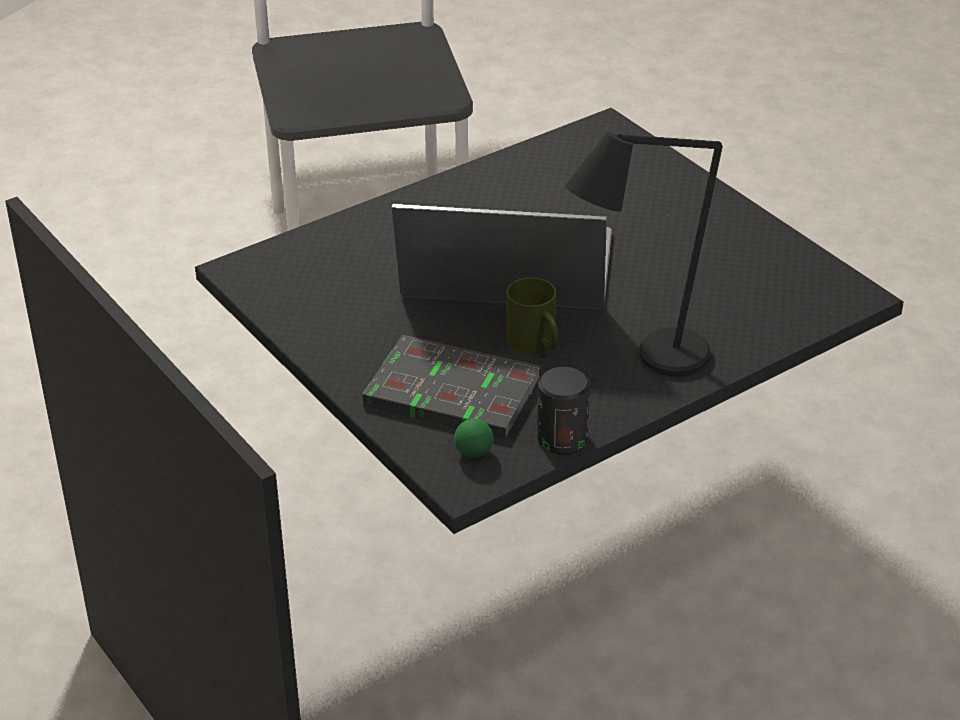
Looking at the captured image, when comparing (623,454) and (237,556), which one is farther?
(623,454)

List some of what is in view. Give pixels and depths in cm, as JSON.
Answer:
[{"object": "laptop", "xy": [500, 254], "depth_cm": 288.3}, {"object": "ball", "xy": [473, 438], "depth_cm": 264.3}]

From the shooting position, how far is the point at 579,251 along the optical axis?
285.7 cm

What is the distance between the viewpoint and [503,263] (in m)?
2.90

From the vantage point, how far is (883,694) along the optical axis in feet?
10.67

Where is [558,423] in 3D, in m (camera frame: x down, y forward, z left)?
(0.091, 2.646, -0.113)

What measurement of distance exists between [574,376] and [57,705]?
3.977 feet

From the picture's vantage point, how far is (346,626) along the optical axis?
11.126 feet

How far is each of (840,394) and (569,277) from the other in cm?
119.8

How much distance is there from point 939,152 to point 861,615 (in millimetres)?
1671

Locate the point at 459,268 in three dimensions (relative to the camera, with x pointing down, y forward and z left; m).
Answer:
(-0.145, 2.919, 0.032)

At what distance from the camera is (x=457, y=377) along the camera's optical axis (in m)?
2.79

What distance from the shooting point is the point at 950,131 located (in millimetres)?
4744

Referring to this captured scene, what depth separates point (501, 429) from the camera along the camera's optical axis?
2703 mm

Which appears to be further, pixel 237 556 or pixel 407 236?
pixel 407 236

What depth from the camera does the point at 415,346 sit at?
9.361ft

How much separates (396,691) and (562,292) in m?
0.82

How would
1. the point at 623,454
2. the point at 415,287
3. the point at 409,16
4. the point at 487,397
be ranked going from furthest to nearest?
the point at 409,16 → the point at 623,454 → the point at 415,287 → the point at 487,397
